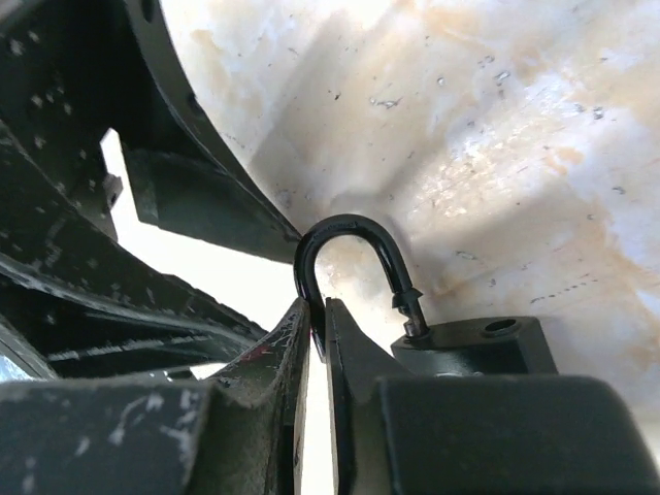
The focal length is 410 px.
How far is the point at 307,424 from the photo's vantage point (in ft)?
0.748

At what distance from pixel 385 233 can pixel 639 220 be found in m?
0.077

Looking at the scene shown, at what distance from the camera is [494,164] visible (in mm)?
130

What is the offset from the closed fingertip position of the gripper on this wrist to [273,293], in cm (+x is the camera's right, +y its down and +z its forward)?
(-2.6, 0.2, 6.2)

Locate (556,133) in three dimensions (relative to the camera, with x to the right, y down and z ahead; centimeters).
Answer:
(6.6, -3.4, 11.7)

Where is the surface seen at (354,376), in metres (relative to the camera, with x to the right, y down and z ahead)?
(0.005, 0.024, 0.078)

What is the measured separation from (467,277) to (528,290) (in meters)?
0.021

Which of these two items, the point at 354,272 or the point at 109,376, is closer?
the point at 109,376

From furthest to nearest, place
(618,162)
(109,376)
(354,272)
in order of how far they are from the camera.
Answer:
(354,272), (109,376), (618,162)

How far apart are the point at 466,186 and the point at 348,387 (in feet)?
0.297

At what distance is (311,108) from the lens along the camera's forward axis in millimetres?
164

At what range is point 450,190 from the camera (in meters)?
0.141

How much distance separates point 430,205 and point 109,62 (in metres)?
0.114

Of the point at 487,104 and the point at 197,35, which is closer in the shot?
the point at 487,104

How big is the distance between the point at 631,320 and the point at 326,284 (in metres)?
0.115

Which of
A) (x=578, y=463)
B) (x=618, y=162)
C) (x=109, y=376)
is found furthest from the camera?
(x=109, y=376)

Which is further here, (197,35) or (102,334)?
(197,35)

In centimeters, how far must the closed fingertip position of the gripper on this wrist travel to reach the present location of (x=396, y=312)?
3.8

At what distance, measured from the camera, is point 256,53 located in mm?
171

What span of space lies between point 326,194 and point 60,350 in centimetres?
11.0

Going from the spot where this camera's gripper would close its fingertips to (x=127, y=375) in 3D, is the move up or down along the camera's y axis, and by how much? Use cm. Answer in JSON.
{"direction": "down", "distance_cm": 2.4}

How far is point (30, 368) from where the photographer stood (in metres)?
0.126

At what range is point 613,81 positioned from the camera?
0.348 feet

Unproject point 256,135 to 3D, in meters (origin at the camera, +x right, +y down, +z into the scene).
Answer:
(-0.034, -0.053, 0.186)

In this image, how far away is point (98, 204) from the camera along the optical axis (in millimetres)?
145

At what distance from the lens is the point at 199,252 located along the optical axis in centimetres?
23.9

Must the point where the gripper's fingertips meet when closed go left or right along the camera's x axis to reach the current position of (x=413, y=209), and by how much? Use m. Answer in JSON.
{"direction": "right", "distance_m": 0.035}
